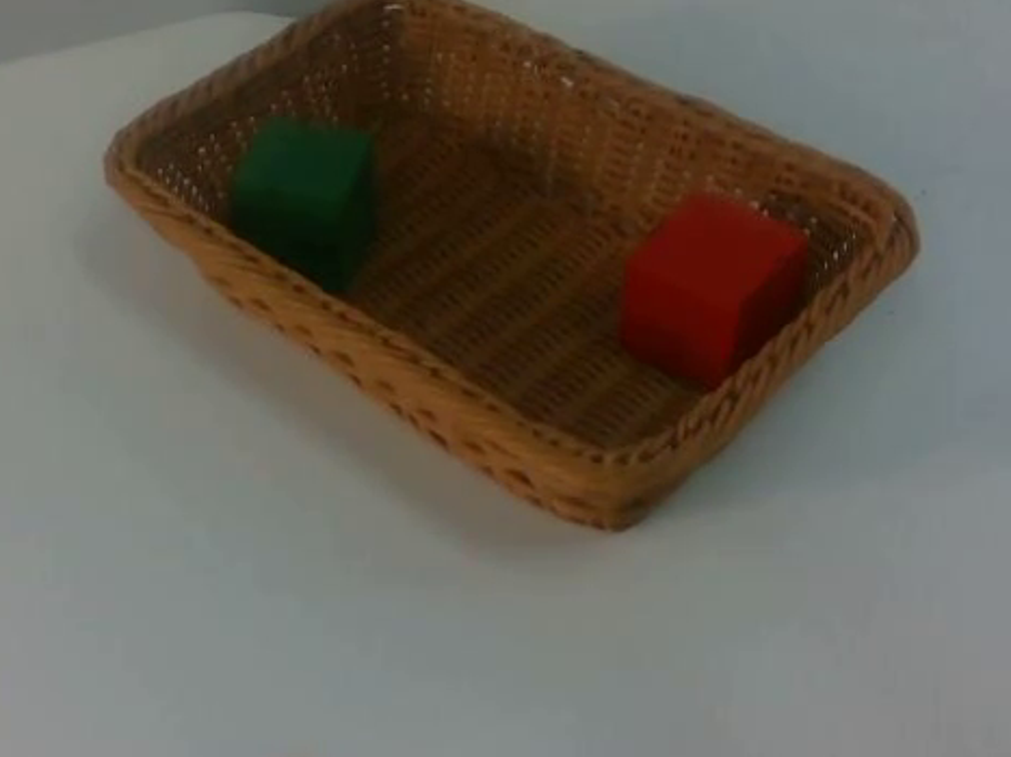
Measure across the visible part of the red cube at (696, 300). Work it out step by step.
Actual size ≈ 7.1 cm
Opposite edges: (640, 357), (776, 221)
Size in pixels = √((776 − 640)² + (357 − 221)²) = 192 px
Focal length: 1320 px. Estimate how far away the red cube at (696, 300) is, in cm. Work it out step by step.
Depth = focal length × actual size / size in pixels = 1320 × 7.1 / 192 = 48.8 cm
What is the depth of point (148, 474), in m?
0.525
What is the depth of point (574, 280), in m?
0.569
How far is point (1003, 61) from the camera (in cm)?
67.5
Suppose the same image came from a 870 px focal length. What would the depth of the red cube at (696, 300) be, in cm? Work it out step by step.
Depth = focal length × actual size / size in pixels = 870 × 7.1 / 192 = 32.2 cm
